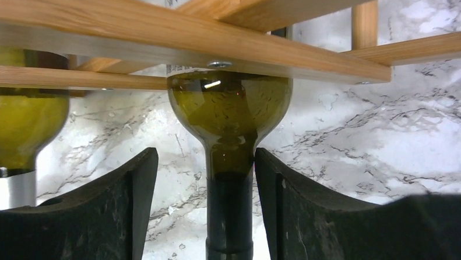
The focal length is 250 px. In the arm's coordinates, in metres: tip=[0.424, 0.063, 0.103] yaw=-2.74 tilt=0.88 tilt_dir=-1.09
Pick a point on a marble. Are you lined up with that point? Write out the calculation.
Marble: pixel (368, 137)
Spot straight below the gripper: (207, 153)
Gap right in the picture ≈ 0.132 m
Gap up in the picture ≈ 0.003 m
Picture right, in the arm's axes = (cos(yaw), sin(yaw)) = (cos(-2.74), sin(-2.74)) = (-0.920, -0.391)
Picture up, in the arm's axes = (-sin(yaw), cos(yaw)) = (0.391, -0.920)
Move = gap right × picture right + gap up × picture up = 0.132 × (-0.920, -0.391) + 0.003 × (0.391, -0.920) = (-0.120, -0.054) m
Goal = tip + move = (0.424, 0.063) + (-0.120, -0.054) = (0.304, 0.009) m
Distance to move = √((-0.120)² + (-0.054)²) = 0.132 m
Lined up (within 0.02 m)? 0.132 ≥ 0.02, so no
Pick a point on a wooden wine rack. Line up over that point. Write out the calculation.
Wooden wine rack: pixel (44, 14)
Spot straight below the gripper: (207, 153)
Gap right in the picture ≈ -0.012 m
Gap up in the picture ≈ 0.036 m
Picture right, in the arm's axes = (cos(yaw), sin(yaw)) = (cos(-2.74), sin(-2.74)) = (-0.920, -0.391)
Picture up, in the arm's axes = (-sin(yaw), cos(yaw)) = (0.391, -0.920)
Move = gap right × picture right + gap up × picture up = -0.012 × (-0.920, -0.391) + 0.036 × (0.391, -0.920) = (0.025, -0.028) m
Goal = tip + move = (0.424, 0.063) + (0.025, -0.028) = (0.449, 0.035) m
Distance to move = √(0.025² + (-0.028)²) = 0.038 m
Already lined up (within 0.02 m)? 0.038 ≥ 0.02, so no
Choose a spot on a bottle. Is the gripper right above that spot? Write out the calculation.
Bottle: pixel (16, 115)
Spot straight below the gripper: (207, 153)
Gap right in the picture ≈ -0.116 m
Gap up in the picture ≈ 0.024 m
Picture right, in the arm's axes = (cos(yaw), sin(yaw)) = (cos(-2.74), sin(-2.74)) = (-0.920, -0.391)
Picture up, in the arm's axes = (-sin(yaw), cos(yaw)) = (0.391, -0.920)
Move = gap right × picture right + gap up × picture up = -0.116 × (-0.920, -0.391) + 0.024 × (0.391, -0.920) = (0.116, 0.023) m
Goal = tip + move = (0.424, 0.063) + (0.116, 0.023) = (0.540, 0.086) m
Distance to move = √(0.116² + 0.023²) = 0.118 m
Lined up (within 0.02 m)? 0.118 ≥ 0.02, so no
